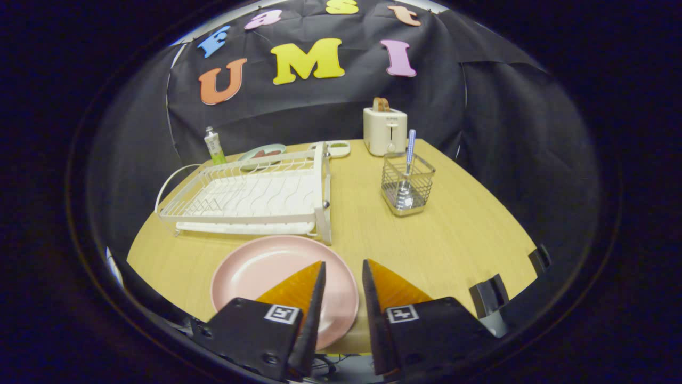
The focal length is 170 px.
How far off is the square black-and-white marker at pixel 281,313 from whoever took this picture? 6.0 centimeters
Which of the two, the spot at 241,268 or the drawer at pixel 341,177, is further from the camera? No drawer visible
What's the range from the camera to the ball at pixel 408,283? Not in view
